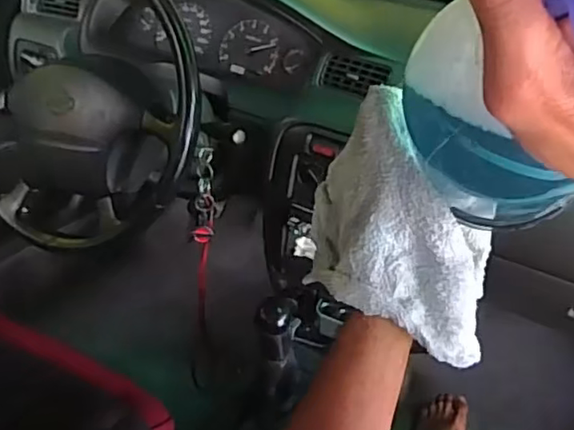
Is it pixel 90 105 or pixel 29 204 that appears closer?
pixel 90 105

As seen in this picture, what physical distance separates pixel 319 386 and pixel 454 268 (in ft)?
0.363

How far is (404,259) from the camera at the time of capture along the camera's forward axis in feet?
1.142

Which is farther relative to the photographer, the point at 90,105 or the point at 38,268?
the point at 38,268

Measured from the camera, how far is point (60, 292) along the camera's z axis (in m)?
1.203

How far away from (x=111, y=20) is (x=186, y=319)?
648mm

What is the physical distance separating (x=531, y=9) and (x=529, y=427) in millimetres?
1217

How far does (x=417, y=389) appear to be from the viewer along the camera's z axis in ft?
4.024

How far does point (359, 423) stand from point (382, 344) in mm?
49

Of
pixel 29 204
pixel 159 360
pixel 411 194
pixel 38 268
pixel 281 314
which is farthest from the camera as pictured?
pixel 159 360

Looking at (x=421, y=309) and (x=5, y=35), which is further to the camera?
(x=5, y=35)

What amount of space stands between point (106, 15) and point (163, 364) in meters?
0.727

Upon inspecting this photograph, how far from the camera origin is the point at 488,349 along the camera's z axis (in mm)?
1237

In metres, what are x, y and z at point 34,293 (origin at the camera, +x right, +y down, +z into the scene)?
(-0.496, 0.155, 1.167)

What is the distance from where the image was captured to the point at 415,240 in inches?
13.57

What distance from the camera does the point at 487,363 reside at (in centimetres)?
123.2

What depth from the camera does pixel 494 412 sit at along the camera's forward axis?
1213mm

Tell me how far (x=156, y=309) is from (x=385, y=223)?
1.045 m

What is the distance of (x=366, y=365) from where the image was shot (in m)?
0.359

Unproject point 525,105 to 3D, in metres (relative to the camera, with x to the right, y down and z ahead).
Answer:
(0.074, -0.034, 0.180)

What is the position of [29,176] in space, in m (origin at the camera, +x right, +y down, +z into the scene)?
(-0.368, -0.055, 0.848)

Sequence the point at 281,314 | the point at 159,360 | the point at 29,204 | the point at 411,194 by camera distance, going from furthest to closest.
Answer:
the point at 159,360 > the point at 29,204 > the point at 281,314 > the point at 411,194

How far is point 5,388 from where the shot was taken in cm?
83.8
